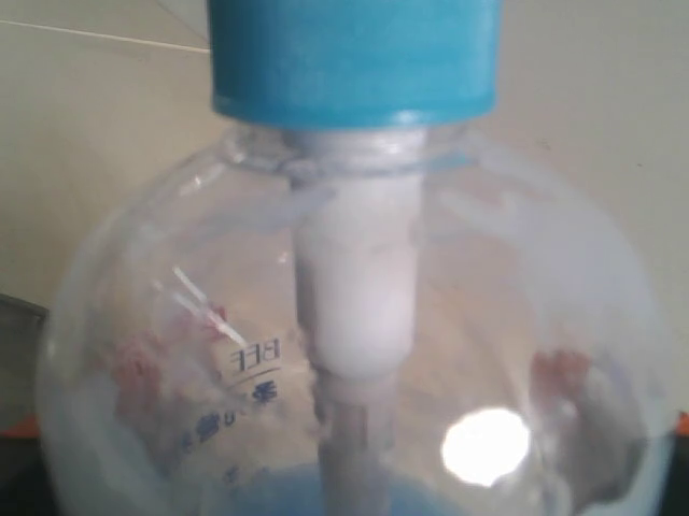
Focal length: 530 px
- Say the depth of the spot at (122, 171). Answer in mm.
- 434 mm from the camera.
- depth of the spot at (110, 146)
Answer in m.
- The camera is 0.459 m from the spot at (110, 146).
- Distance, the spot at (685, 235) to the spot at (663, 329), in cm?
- Just about 6.7 cm.
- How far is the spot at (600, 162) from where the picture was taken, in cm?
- The depth is 38.4 cm.
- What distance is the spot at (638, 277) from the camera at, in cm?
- I'd estimate 37.4 cm.
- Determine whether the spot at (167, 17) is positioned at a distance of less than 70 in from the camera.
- yes
